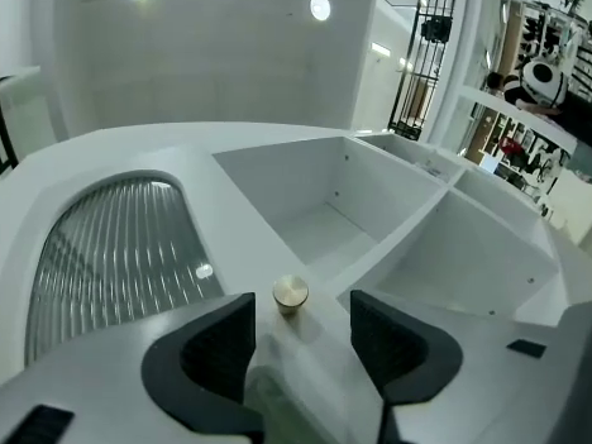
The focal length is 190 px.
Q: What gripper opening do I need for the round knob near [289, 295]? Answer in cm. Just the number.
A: 2.0
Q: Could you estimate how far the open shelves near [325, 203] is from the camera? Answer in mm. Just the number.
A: 696
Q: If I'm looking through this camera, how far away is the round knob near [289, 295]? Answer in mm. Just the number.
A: 107
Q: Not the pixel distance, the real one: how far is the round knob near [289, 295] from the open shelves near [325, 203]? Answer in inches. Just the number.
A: 23.6
